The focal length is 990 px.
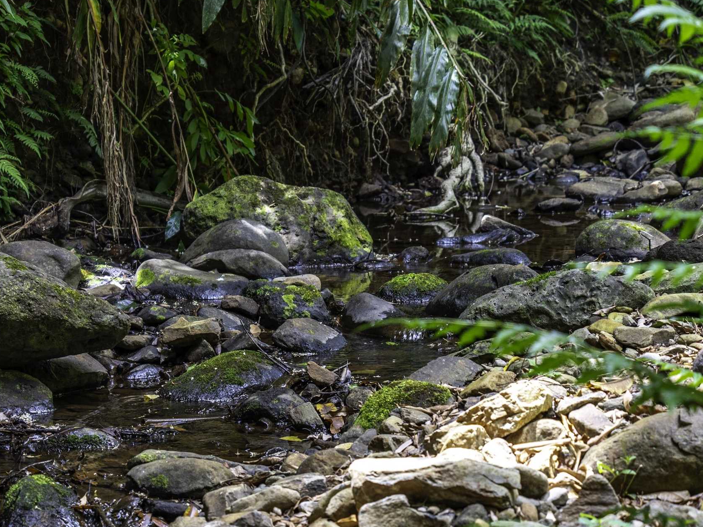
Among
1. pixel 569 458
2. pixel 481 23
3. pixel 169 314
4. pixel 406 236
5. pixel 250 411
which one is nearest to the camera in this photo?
pixel 569 458

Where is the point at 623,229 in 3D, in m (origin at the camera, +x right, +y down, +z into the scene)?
(1.49, -0.19, 5.71)

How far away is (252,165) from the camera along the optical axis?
23.2ft

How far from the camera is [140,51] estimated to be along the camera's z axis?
619cm

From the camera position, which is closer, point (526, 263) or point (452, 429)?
point (452, 429)

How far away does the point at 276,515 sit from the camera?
2340 mm

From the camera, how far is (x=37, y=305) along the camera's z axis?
352cm

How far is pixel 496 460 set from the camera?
2271 mm

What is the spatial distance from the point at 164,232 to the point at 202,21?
69.2 inches

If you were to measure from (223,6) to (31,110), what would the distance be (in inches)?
56.9

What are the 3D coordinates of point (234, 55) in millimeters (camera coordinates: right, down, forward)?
(-815, -1438, 6864)

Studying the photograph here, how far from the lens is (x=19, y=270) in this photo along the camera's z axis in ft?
11.8

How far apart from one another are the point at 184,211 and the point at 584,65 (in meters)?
5.03

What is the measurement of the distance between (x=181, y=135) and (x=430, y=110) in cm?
215

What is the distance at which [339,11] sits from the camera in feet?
22.8

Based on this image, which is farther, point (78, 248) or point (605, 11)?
point (605, 11)

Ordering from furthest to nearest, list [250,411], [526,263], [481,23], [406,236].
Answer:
[481,23] > [406,236] > [526,263] > [250,411]

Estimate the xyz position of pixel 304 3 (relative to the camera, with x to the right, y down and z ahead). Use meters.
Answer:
(-0.32, -1.72, 6.65)

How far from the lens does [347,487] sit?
7.16 feet

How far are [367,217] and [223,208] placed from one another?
1.55 metres

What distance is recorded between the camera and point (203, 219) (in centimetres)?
595

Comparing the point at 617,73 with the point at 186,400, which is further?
the point at 617,73

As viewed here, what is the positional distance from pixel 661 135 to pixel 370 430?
1872 millimetres
